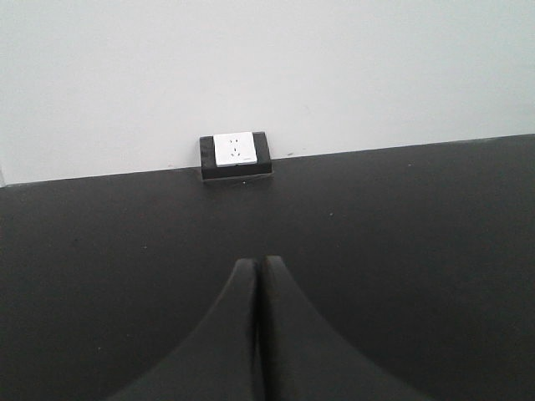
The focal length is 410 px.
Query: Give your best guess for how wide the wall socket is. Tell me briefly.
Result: About 8.2 cm across.
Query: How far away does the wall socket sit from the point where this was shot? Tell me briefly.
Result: Somewhere near 84.6 cm.
